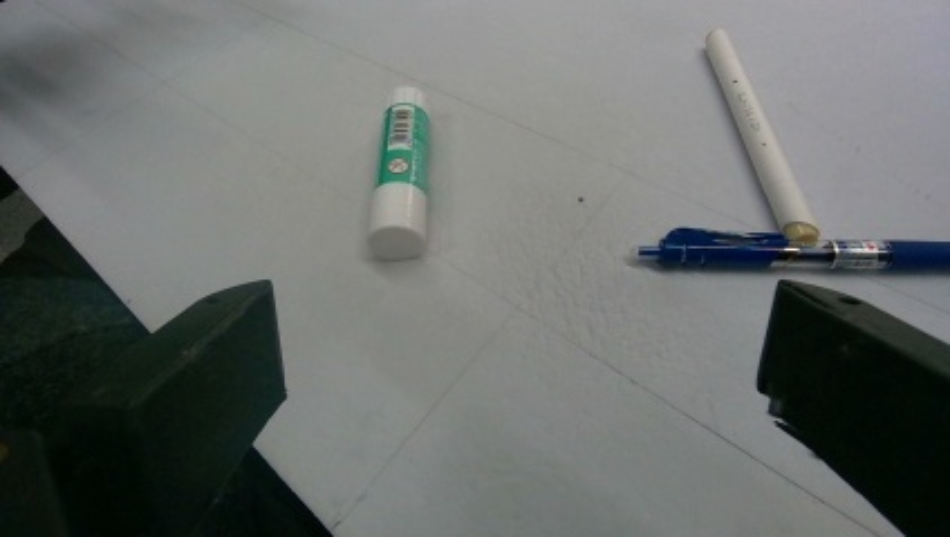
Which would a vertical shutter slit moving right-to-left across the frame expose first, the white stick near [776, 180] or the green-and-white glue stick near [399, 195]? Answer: the white stick
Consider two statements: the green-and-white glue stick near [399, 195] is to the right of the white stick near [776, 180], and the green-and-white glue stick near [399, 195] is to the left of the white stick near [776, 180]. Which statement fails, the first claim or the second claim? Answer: the first claim
